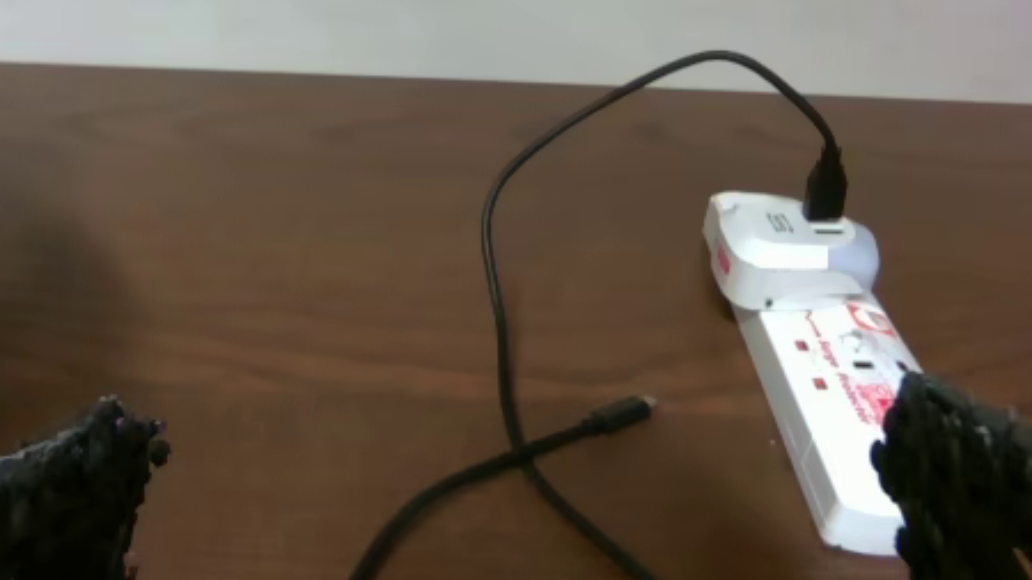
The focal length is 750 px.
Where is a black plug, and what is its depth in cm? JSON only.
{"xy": [826, 189], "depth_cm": 33.6}
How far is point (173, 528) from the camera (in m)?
0.262
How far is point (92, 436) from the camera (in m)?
0.085
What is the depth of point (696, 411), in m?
0.313
